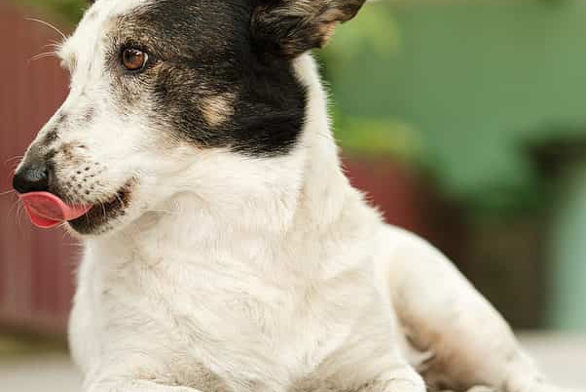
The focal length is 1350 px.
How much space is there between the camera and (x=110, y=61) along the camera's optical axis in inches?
124

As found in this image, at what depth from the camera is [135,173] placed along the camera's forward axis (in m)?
3.04

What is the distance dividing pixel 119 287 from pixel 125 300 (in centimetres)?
5

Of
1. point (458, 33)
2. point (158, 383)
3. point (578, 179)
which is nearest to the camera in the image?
point (158, 383)

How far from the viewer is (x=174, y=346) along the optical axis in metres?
3.02

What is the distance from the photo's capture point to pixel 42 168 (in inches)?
116

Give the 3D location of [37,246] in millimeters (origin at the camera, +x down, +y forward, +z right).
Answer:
(343, 9247, -1747)

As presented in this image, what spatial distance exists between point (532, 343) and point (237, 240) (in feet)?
25.7

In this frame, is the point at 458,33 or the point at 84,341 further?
the point at 458,33

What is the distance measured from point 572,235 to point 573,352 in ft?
17.2

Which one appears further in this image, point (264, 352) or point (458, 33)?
point (458, 33)

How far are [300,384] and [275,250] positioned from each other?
0.31 m

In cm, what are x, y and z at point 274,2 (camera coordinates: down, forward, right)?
(-46, 323, -5)

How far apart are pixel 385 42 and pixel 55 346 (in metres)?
7.04

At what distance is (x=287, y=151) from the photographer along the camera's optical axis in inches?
126

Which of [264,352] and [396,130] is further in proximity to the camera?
[396,130]

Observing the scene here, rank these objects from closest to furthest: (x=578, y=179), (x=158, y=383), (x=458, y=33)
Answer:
(x=158, y=383), (x=578, y=179), (x=458, y=33)

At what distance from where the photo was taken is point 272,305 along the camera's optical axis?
3.05m

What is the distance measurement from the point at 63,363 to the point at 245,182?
5.44 metres

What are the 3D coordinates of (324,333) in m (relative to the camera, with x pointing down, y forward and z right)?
(0.31, 3.10, 0.07)

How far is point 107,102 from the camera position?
10.1 ft

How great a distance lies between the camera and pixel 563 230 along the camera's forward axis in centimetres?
1422

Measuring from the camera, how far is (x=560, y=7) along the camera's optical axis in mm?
16169
